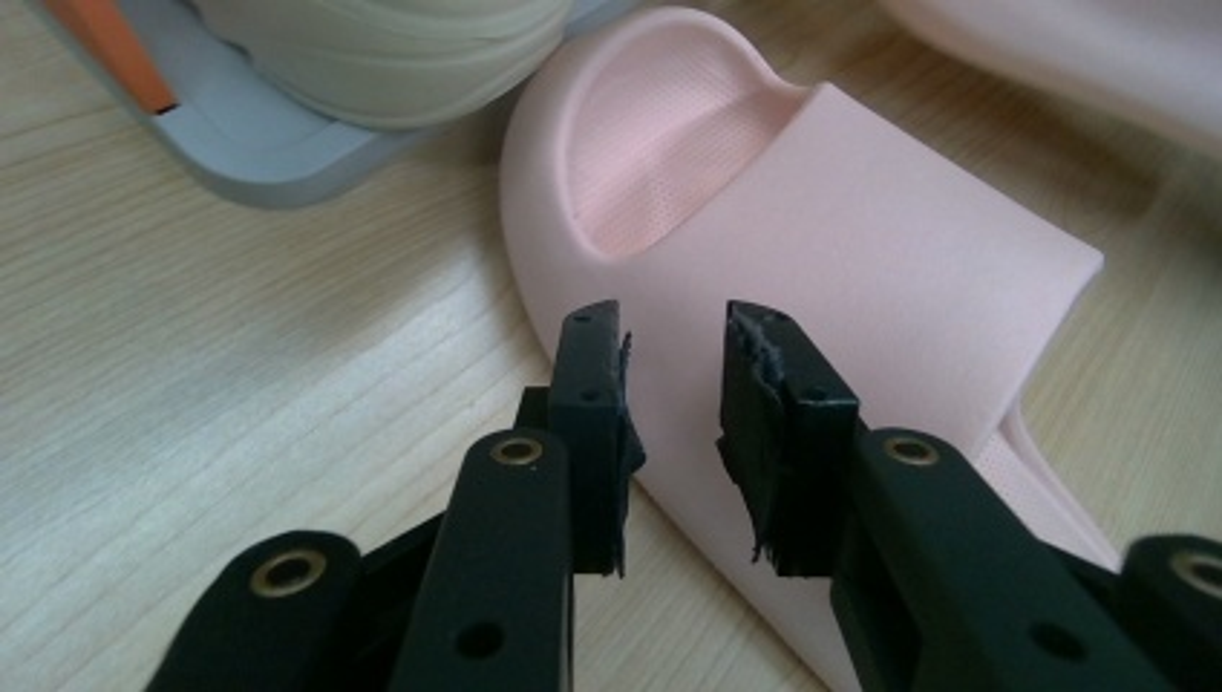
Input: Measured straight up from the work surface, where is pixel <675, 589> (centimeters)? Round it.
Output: Roughly 0 centimeters
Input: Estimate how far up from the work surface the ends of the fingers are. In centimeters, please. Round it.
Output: Roughly 6 centimeters
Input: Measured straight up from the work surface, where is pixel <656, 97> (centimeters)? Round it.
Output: Roughly 3 centimeters
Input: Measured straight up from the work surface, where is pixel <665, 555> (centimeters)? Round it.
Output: Roughly 0 centimeters
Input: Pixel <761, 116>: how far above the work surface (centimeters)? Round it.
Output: Roughly 3 centimeters
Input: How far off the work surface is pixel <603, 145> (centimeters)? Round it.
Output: Roughly 3 centimeters
